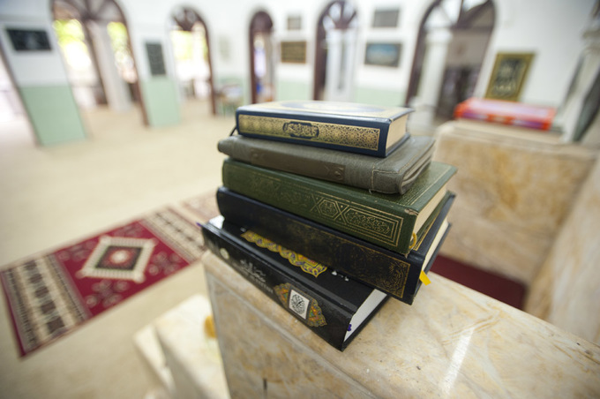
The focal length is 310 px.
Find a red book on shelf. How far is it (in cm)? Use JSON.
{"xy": [506, 113], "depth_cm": 76.1}
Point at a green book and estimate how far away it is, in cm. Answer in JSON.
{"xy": [346, 202], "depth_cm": 30.4}
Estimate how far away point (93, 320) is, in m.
0.962
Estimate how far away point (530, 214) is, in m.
0.661
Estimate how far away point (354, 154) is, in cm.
31.1
